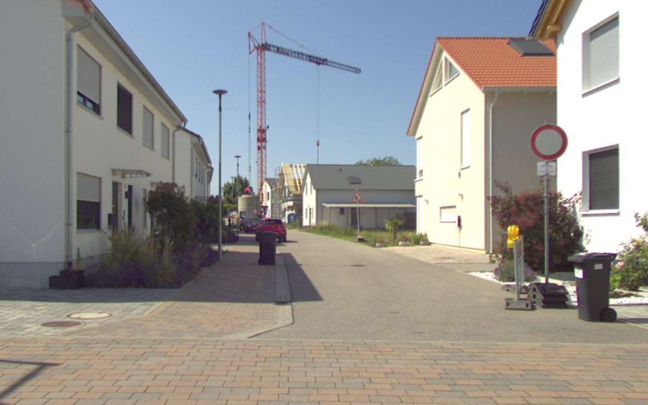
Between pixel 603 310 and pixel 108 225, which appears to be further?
pixel 108 225

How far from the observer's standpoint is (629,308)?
9509 millimetres

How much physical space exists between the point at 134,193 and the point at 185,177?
13782 millimetres

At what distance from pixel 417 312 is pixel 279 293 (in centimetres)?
361

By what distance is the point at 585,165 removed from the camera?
1480cm

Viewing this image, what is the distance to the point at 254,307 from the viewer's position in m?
9.86

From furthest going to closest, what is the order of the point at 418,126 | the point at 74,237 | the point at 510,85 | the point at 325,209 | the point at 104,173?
the point at 325,209
the point at 418,126
the point at 510,85
the point at 104,173
the point at 74,237

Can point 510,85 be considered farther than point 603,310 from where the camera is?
Yes

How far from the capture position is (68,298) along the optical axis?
1013cm

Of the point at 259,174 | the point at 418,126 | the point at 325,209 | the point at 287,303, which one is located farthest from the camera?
the point at 259,174

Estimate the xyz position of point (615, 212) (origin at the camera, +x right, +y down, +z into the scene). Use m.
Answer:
(6.33, 0.22, 13.40)

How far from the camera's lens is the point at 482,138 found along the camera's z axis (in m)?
21.4

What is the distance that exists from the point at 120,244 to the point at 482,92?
1400 cm

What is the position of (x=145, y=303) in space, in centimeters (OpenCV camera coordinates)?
(-310, 171, 957)

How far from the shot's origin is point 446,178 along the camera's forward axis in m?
25.5

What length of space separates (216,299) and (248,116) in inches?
2681

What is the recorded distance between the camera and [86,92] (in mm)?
13322

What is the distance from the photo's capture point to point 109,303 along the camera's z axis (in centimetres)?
965

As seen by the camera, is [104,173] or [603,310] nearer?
[603,310]

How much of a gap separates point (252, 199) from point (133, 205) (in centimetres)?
5800

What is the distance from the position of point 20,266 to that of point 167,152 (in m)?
13.6

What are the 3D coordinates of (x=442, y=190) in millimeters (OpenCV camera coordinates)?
(5168, -529, 26073)

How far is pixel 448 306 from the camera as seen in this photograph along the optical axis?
983cm
